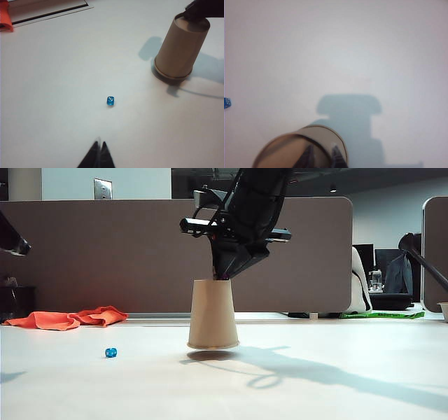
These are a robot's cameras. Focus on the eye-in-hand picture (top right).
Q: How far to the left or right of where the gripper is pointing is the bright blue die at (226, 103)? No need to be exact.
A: 142 mm to the left
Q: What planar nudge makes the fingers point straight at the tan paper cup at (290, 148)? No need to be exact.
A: 22 mm to the left, 9 mm down
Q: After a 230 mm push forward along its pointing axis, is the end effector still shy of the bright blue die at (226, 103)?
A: no
